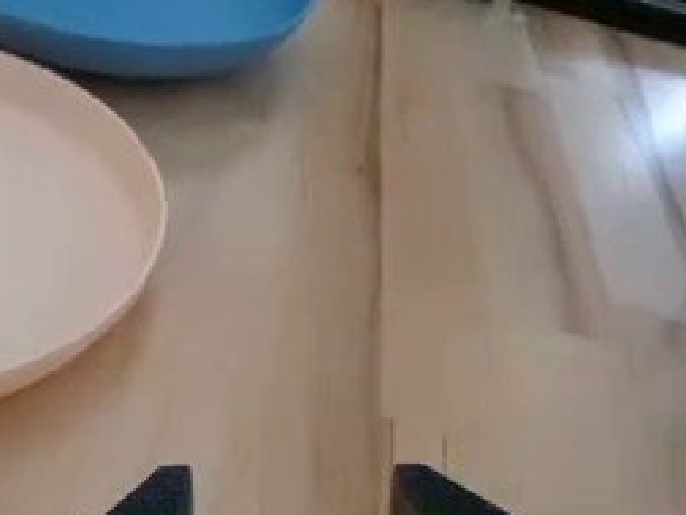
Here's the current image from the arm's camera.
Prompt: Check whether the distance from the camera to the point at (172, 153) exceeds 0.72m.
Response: no

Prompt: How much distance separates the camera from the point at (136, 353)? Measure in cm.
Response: approx. 25.4cm

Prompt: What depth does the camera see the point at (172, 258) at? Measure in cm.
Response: approx. 29.4cm

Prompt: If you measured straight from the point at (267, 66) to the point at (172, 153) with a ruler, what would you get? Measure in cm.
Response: approx. 9.8cm

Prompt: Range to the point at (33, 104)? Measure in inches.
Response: approx. 12.7in

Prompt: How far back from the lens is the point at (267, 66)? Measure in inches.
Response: approx. 16.6in

